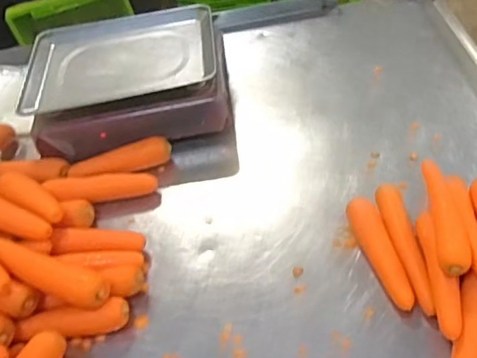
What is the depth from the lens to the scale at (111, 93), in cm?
93.0
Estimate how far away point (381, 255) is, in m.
0.664
